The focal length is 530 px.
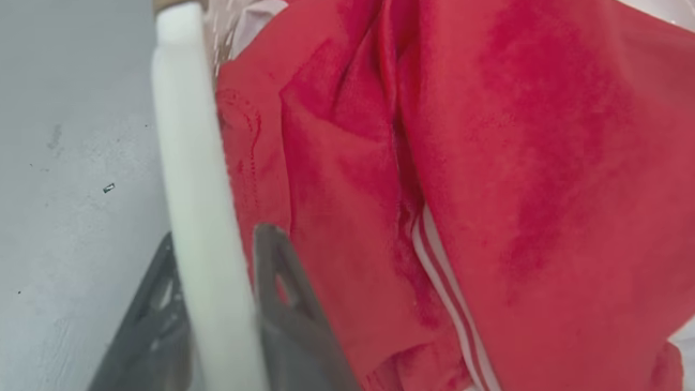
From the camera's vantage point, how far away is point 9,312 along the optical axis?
12.98 inches

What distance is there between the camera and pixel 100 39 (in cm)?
35.0

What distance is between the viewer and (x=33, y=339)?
329 millimetres

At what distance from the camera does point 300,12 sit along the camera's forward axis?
0.622 ft

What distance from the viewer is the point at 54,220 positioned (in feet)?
1.112

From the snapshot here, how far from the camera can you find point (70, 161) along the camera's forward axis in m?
0.343

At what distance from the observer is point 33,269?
33.4 centimetres

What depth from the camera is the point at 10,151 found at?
13.58 inches
